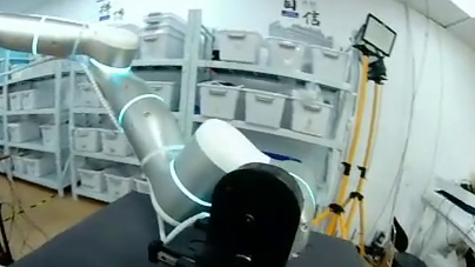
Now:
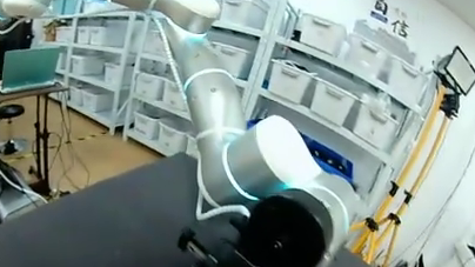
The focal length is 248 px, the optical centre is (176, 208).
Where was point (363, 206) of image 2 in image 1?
[323, 195]
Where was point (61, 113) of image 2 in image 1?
[8, 184]
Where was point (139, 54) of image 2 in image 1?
[71, 110]
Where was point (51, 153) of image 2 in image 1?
[7, 225]
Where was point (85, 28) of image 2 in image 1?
[16, 94]
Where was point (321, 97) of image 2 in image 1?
[252, 106]
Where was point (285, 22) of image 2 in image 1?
[202, 45]
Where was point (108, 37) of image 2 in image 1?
[39, 98]
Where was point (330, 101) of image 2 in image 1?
[263, 107]
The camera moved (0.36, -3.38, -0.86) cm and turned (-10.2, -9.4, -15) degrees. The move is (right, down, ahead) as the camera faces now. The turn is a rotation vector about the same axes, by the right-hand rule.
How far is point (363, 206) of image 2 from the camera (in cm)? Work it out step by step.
Same point in image 1: (323, 195)
Lens distortion: too large to triangulate
Estimated depth ≈ 143.7 cm
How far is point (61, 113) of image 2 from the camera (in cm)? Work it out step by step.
Same point in image 1: (8, 184)
Lens distortion: too large to triangulate
Estimated depth ≈ 265.5 cm
